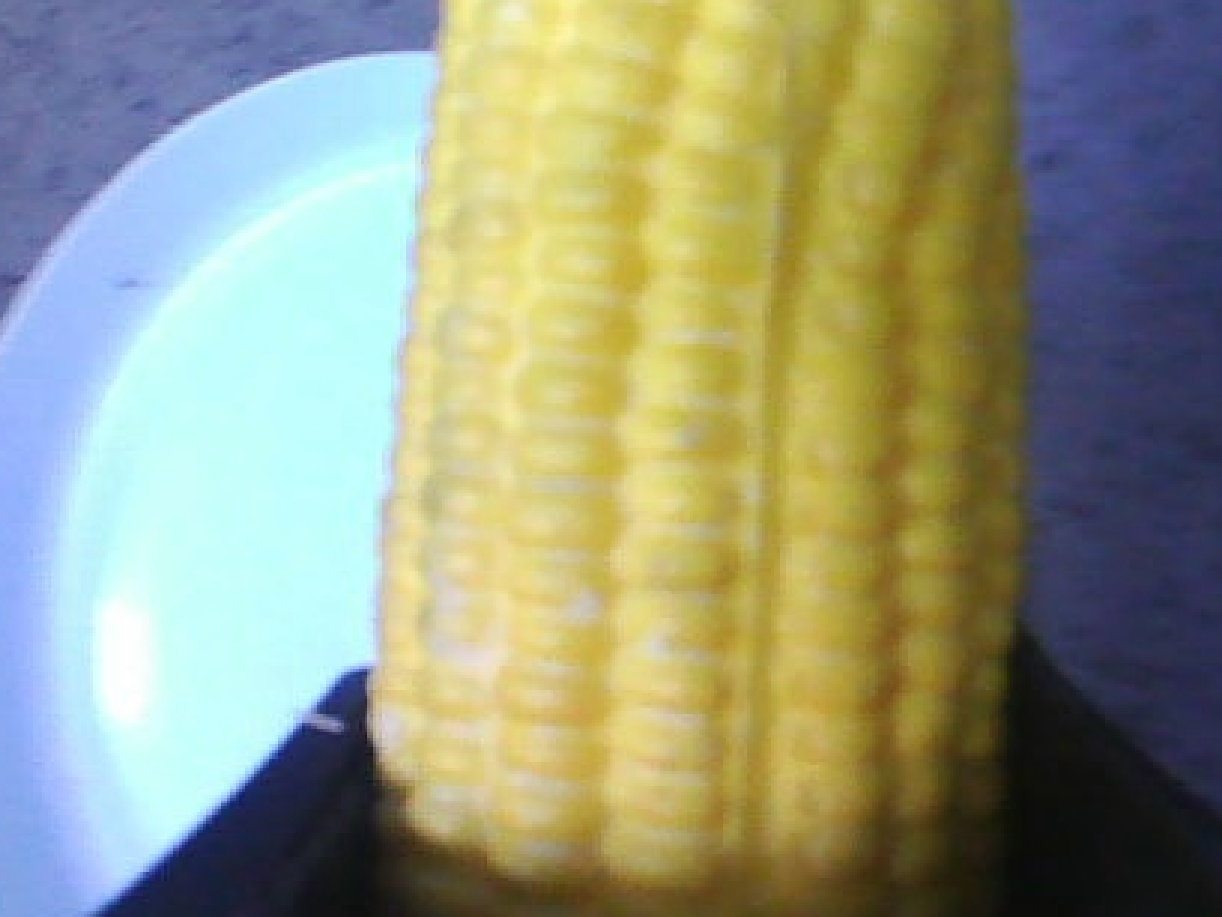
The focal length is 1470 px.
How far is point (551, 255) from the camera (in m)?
0.09
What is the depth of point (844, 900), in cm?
7.9
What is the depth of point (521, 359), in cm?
9.3
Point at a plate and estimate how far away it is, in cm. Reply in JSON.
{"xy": [159, 494], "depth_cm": 27.4}
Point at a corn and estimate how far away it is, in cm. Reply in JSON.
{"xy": [706, 521], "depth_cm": 8.8}
